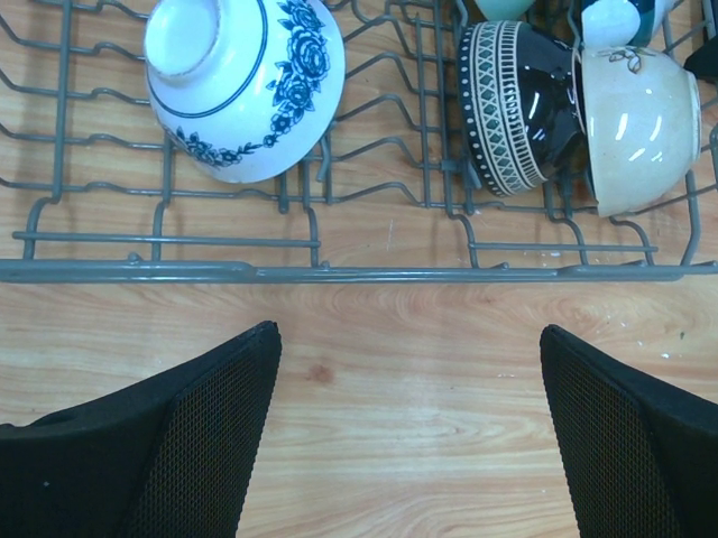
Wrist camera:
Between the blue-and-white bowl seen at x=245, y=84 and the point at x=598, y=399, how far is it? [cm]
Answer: about 21.0 cm
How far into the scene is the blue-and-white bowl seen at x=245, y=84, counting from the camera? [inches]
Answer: about 9.4 in
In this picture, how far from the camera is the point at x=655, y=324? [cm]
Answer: about 36.7 cm
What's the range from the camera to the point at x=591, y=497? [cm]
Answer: about 10.2 cm
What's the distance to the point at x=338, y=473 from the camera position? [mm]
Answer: about 304 mm
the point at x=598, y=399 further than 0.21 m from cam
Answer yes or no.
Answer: no
